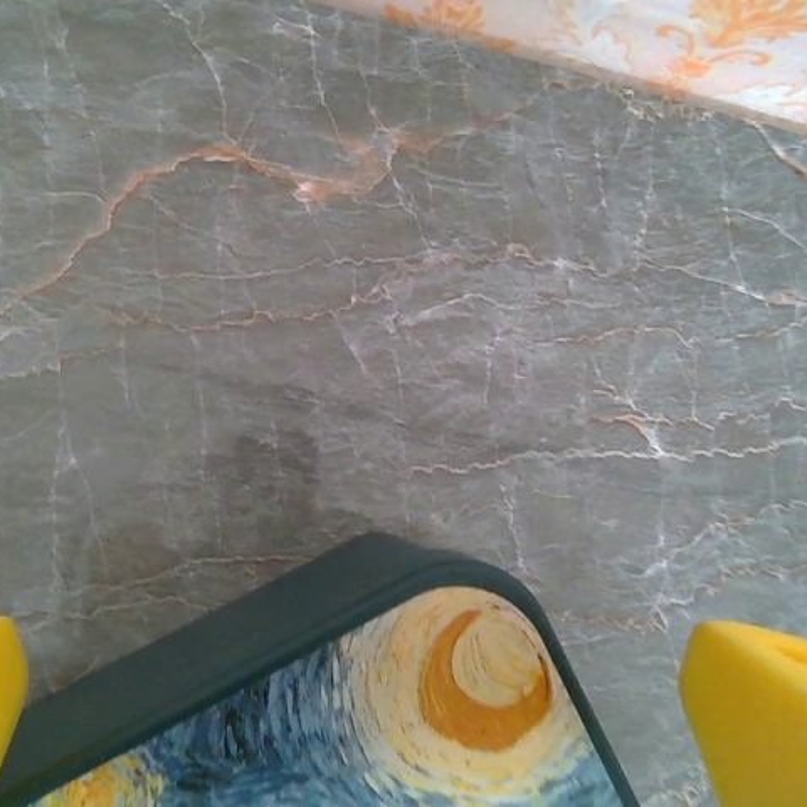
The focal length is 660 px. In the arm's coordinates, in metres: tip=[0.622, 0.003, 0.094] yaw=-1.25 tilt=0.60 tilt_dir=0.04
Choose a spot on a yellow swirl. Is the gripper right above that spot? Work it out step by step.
Yellow swirl: at (486, 675)
Where the gripper would land: (351, 649)
Error right in the image ≈ 0.019 m
Error up in the image ≈ -0.003 m
Image right, in the arm's axes = (cos(yaw), sin(yaw)) = (cos(-1.25), sin(-1.25)) = (0.315, -0.949)
Image up, in the arm's axes = (-sin(yaw), cos(yaw)) = (0.949, 0.315)
Move = error right × image right + error up × image up = 0.019 × (0.315, -0.949) + (-0.003) × (0.949, 0.315) = (0.003, -0.019) m
Target = tip + move = (0.622, 0.003) + (0.003, -0.019) = (0.625, -0.016) m
Distance to move = √(0.003² + (-0.019)²) = 0.019 m
Lined up (within 0.02 m)? 0.019 < 0.02, so yes
